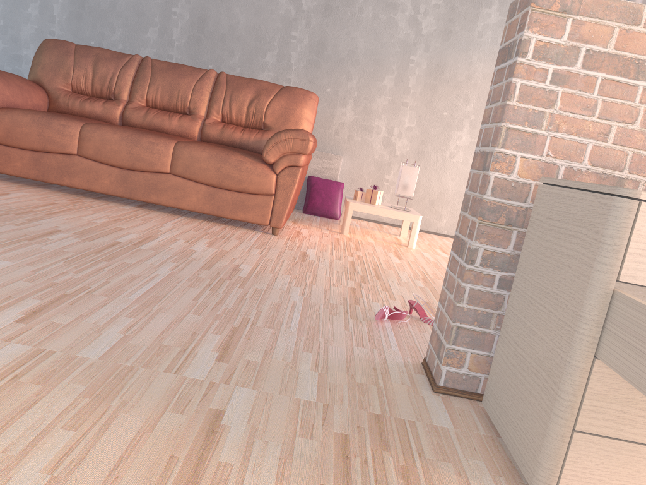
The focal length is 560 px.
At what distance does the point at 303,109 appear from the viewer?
13.1 ft

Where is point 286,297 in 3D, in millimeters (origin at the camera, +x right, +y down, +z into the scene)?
(-138, 207, 2126)

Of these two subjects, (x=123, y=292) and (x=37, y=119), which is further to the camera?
(x=37, y=119)

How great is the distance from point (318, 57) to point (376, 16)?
0.60 metres

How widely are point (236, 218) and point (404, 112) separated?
2.24 meters

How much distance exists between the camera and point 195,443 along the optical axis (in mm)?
1041

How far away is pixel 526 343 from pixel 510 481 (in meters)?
0.29

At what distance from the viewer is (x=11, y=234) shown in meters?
2.23

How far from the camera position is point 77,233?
247 centimetres

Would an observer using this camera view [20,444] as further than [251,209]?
No

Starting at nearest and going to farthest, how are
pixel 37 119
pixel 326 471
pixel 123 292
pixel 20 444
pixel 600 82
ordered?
pixel 20 444 < pixel 326 471 < pixel 600 82 < pixel 123 292 < pixel 37 119

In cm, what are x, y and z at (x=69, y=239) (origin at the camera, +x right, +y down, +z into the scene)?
(-106, -1, 234)

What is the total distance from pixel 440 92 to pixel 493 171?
12.2 feet

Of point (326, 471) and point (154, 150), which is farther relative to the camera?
point (154, 150)

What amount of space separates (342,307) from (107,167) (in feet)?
6.38

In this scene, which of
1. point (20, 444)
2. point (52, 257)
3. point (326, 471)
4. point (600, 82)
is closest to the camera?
point (20, 444)

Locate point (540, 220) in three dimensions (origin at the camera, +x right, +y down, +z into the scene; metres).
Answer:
(0.50, -0.05, 1.30)

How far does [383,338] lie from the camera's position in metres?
1.87

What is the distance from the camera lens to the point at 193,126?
3872 mm

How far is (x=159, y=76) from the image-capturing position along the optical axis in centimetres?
395

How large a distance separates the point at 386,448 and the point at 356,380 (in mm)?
324

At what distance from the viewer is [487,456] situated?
121cm

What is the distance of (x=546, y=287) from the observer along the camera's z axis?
1193mm
